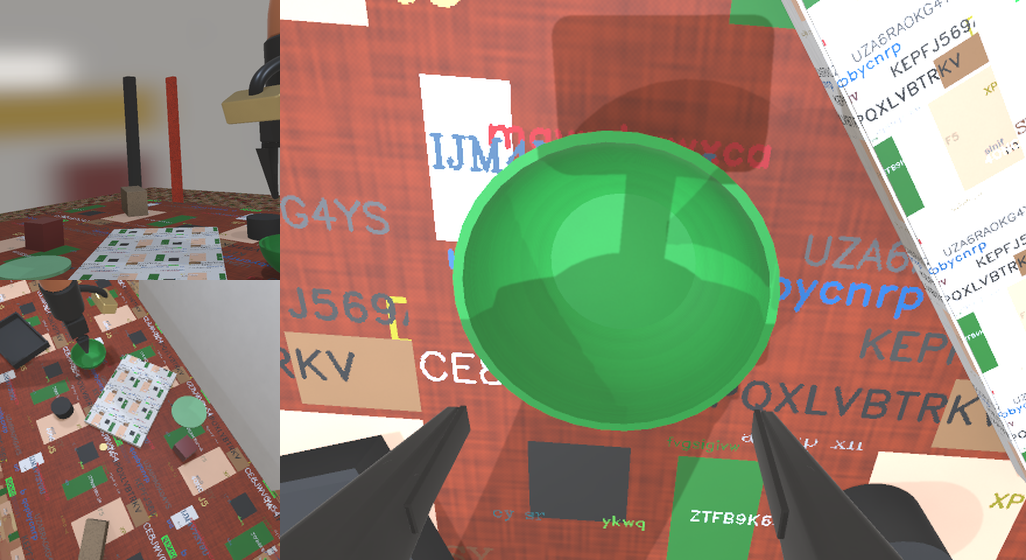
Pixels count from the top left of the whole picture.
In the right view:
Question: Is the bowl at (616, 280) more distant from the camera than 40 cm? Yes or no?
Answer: no

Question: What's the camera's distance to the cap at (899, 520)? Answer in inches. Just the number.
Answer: 8

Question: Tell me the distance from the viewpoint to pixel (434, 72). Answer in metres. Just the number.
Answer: 0.16

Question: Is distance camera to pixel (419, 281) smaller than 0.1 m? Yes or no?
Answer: no

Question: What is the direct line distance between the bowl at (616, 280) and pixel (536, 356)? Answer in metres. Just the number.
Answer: 0.04

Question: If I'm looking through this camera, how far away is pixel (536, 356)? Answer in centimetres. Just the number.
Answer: 17

